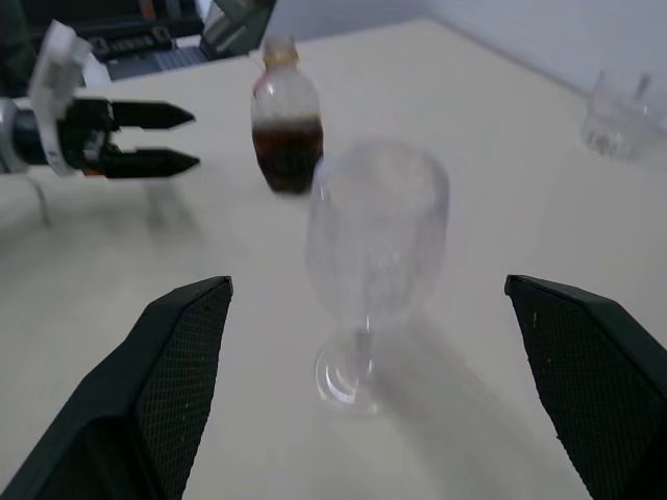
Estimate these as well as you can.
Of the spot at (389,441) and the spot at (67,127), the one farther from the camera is the spot at (67,127).
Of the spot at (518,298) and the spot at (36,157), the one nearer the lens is the spot at (518,298).
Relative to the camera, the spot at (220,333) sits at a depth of 9.5 centimeters.
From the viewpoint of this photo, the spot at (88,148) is 33.9 centimeters away.
